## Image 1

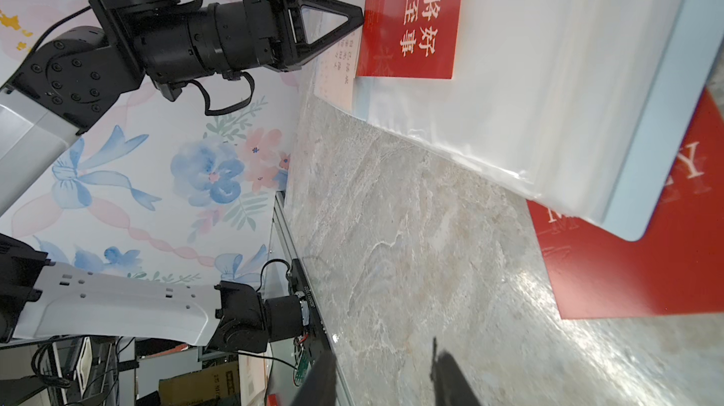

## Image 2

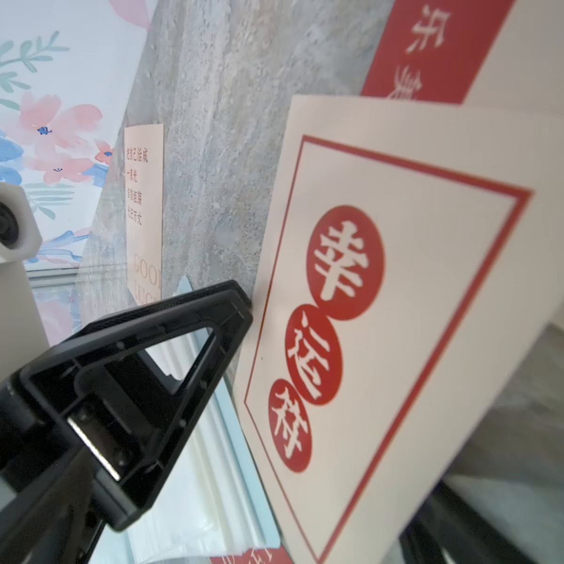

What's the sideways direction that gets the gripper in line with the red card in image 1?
Right

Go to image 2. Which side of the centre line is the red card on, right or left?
Right

